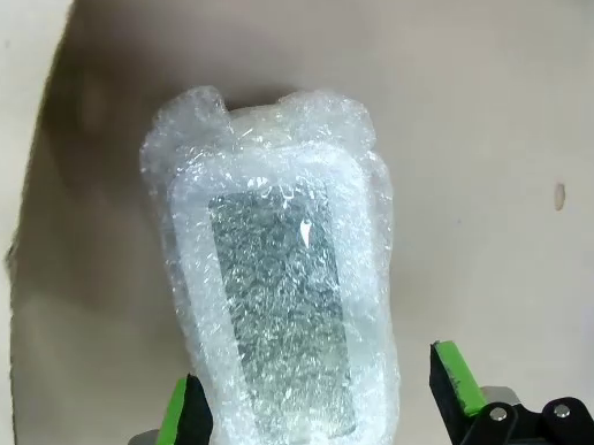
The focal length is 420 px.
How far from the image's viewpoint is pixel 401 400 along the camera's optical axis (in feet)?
0.866

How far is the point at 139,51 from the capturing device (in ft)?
0.603

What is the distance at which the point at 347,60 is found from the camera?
0.210 metres

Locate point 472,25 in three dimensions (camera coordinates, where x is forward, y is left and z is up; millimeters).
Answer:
(224, -110, 123)

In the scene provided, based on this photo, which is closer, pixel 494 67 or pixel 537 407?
pixel 494 67

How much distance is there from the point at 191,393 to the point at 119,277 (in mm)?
106

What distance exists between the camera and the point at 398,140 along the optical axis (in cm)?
22.6

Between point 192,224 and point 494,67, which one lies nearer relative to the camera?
point 192,224

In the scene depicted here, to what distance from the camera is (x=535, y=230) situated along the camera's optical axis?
10.49 inches

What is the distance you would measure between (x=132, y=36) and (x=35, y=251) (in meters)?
0.121

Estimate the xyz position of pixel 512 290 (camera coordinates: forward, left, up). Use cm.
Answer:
(27.1, -15.6, -4.7)

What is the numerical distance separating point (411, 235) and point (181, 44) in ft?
0.539

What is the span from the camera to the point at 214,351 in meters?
0.165

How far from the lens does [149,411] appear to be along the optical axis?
0.719ft

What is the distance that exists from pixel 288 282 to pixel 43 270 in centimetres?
13.2

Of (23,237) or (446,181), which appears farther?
(446,181)

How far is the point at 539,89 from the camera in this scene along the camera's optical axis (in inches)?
9.67

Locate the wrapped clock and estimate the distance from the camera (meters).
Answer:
[276, 307], 0.168 meters
